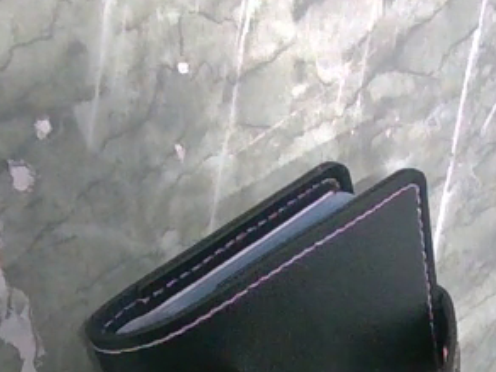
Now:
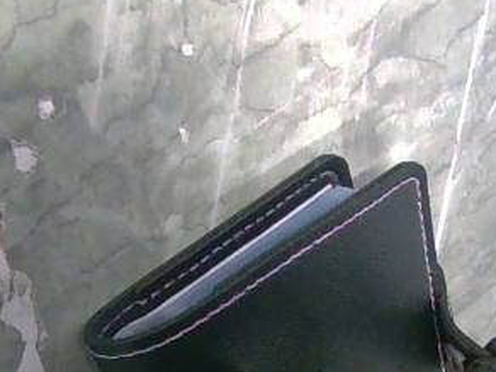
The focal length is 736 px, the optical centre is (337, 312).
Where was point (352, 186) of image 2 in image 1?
[353, 191]
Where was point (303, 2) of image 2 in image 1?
[297, 19]
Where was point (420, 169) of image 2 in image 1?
[420, 175]
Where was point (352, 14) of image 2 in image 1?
[346, 30]
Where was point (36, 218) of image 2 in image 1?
[34, 236]
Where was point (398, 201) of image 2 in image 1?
[398, 206]
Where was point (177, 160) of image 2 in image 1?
[173, 177]
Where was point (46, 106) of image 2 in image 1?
[43, 125]
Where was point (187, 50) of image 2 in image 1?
[183, 68]
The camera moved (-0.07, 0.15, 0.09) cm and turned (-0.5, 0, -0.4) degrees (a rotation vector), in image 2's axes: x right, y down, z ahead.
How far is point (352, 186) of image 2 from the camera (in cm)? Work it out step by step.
Same point in image 1: (353, 191)
Lens distortion: small
With the camera's turn undone = (353, 191) rotated by (0.5, 0, 0.4) degrees = (354, 185)
Shift in x = 354 - 352 = 2 px, too small to triangulate
Estimated depth ~ 17.1 cm
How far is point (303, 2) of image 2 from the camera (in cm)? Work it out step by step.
Same point in image 1: (297, 19)
Lens distortion: small
With the camera's turn undone = (297, 19) rotated by (0.5, 0, 0.4) degrees = (299, 11)
Shift in y = 11 - 2 = 9 px, too small to triangulate
Estimated depth ~ 14.9 cm
